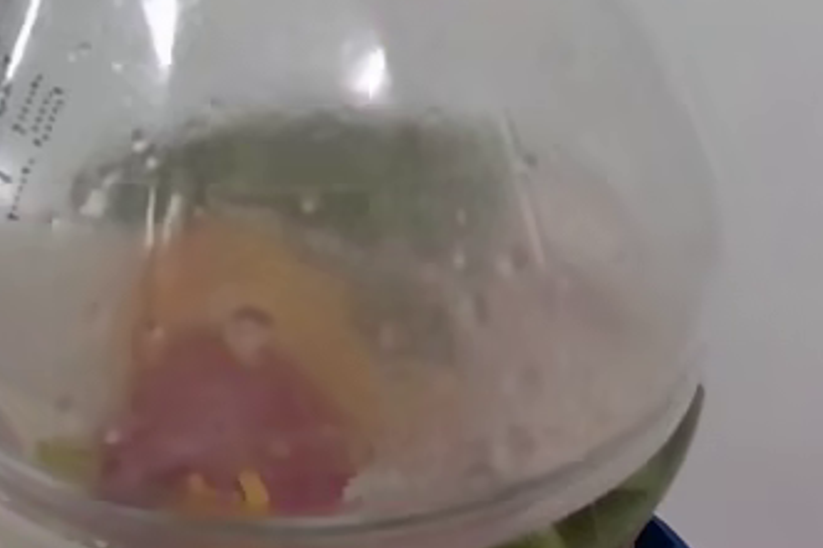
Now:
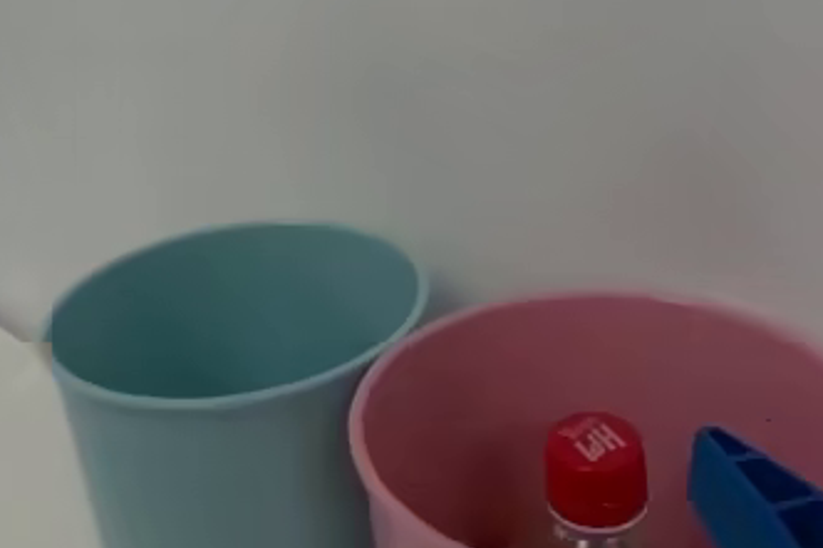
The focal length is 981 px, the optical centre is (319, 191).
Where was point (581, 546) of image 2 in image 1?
out of view
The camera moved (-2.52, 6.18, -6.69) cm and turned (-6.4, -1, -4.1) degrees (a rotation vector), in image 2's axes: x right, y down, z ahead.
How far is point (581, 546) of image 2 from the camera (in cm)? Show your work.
Same point in image 1: out of view, so can't triangulate
Depth by eye ~ 30.9 cm
